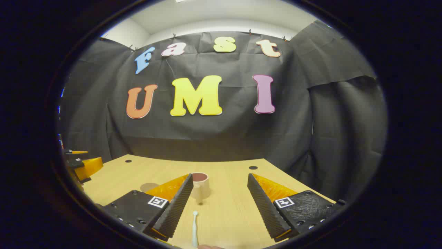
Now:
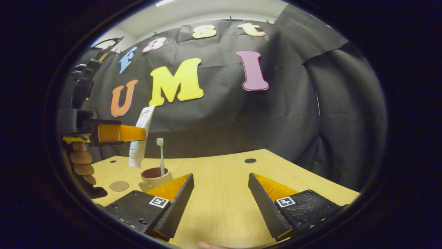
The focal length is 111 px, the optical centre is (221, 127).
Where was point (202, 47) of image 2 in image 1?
[222, 63]
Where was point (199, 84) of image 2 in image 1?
[219, 102]
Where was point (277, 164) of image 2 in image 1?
[272, 172]
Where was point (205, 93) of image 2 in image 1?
[223, 111]
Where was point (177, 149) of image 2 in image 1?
[194, 155]
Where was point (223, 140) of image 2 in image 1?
[232, 150]
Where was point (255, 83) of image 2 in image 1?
[264, 107]
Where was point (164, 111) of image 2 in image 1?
[185, 122]
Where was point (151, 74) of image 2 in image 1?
[173, 83]
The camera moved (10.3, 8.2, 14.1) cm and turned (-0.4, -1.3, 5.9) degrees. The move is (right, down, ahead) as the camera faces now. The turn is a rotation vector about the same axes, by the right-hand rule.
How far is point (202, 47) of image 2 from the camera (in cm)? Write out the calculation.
Match in image 1: (222, 63)
Lens distortion: too large to triangulate
Estimated depth ≈ 57.5 cm
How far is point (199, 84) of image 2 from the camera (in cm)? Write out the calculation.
Match in image 1: (219, 102)
Lens distortion: too large to triangulate
Estimated depth ≈ 56.7 cm
